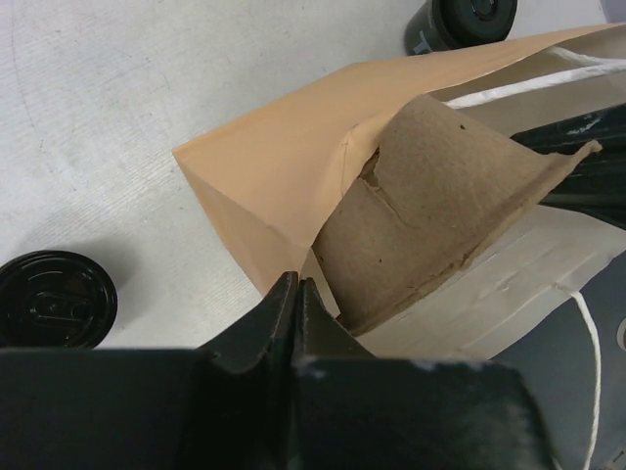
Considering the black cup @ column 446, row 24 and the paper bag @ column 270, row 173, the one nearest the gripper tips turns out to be the paper bag.
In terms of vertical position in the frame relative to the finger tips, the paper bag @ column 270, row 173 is further up.
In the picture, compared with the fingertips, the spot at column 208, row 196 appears higher.
